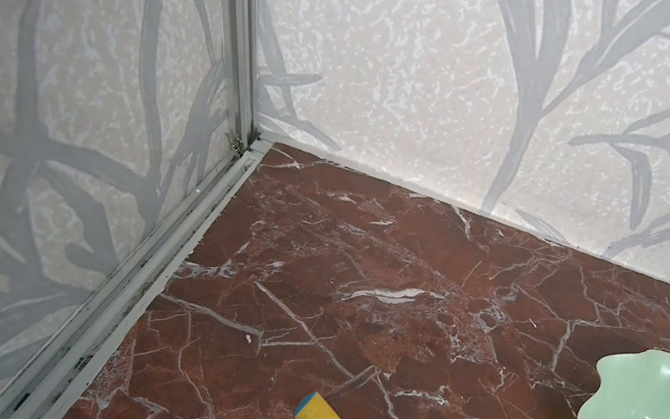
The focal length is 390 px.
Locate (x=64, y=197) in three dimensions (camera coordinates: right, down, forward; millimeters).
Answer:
(-235, -7, 384)

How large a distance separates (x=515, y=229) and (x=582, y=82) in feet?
0.645

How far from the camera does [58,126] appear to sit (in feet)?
1.193

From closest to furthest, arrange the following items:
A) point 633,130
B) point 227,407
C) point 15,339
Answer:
point 227,407
point 15,339
point 633,130

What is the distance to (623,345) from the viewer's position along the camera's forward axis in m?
0.421

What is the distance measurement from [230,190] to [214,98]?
13.1cm

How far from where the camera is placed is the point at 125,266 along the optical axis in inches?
18.57

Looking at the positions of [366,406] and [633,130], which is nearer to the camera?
[366,406]

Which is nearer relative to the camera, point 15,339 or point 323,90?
point 15,339

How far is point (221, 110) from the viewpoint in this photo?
59.3cm

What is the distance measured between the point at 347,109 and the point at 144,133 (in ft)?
0.846

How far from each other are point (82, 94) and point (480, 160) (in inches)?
18.03

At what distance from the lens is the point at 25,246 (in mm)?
361

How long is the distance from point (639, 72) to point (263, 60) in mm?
475

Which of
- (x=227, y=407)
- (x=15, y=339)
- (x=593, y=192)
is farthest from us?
(x=593, y=192)

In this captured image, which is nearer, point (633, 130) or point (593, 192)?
point (633, 130)

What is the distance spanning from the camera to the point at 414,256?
47.8cm

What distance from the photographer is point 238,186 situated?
20.49 inches

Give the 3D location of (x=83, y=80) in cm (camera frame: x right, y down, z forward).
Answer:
(-20.8, -9.8, 37.5)

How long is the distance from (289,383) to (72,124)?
0.918 feet

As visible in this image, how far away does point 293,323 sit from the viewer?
1.288ft

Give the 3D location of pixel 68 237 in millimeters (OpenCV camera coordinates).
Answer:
(-244, 28, 399)

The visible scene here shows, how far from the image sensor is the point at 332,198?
20.94 inches
